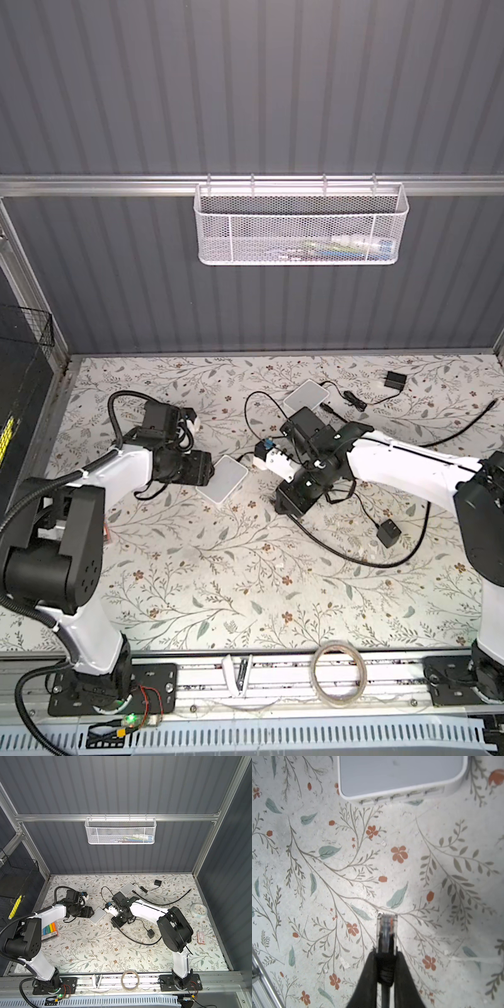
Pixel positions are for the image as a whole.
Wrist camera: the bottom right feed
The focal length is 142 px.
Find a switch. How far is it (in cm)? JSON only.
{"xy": [401, 775], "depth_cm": 11.2}
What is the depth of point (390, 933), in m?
0.08
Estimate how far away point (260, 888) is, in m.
0.21
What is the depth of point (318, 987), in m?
0.19
